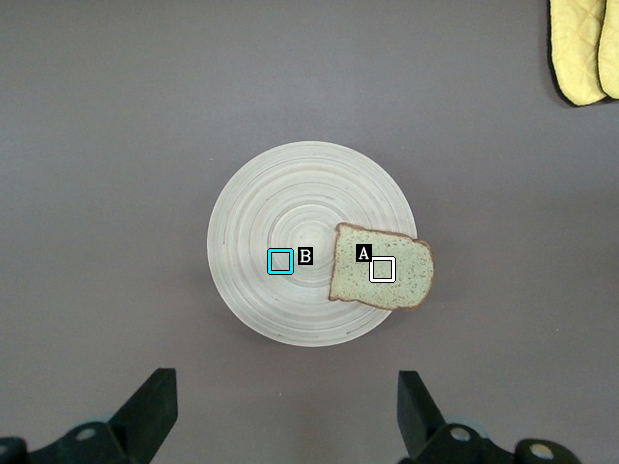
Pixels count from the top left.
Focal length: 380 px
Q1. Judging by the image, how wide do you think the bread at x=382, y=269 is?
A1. 138 mm

